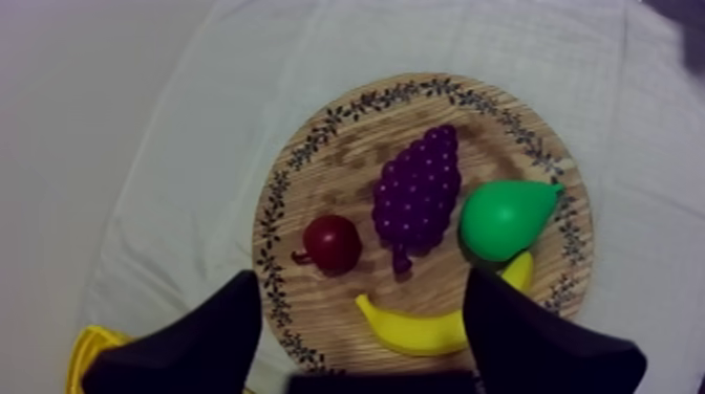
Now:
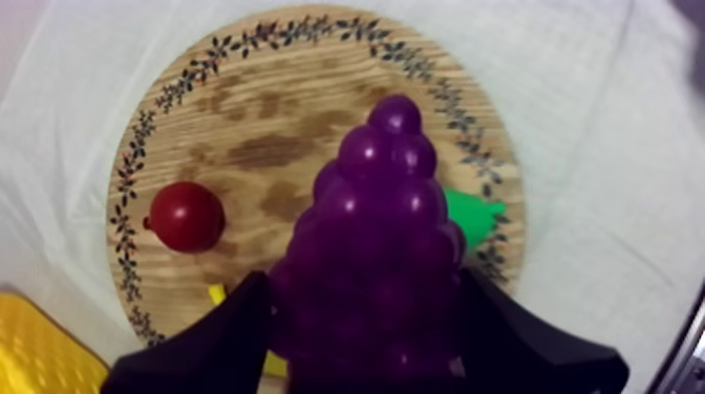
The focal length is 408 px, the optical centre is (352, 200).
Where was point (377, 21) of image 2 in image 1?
[449, 79]
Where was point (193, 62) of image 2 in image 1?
[314, 129]
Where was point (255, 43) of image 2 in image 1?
[362, 109]
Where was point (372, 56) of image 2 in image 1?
[452, 103]
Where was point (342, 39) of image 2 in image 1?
[427, 96]
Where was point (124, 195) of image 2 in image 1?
[268, 240]
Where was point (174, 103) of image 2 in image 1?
[304, 162]
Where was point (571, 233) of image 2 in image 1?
[623, 200]
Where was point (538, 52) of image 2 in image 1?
[567, 77]
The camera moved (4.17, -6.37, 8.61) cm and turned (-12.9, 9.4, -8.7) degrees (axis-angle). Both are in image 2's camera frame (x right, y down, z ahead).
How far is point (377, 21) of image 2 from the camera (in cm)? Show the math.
Match in image 1: (449, 79)
Lens distortion: too large to triangulate
Estimated depth ≈ 27.6 cm
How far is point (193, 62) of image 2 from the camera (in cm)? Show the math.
Match in image 1: (314, 129)
Lens distortion: too large to triangulate
Estimated depth ≈ 29.7 cm
